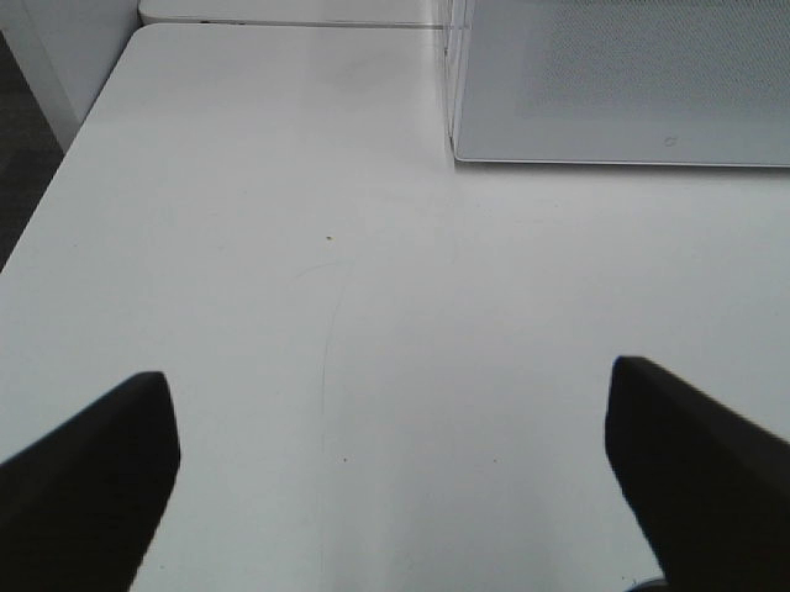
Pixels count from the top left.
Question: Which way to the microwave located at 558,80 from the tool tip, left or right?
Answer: right

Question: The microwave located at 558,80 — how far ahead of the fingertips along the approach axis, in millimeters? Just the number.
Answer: 382

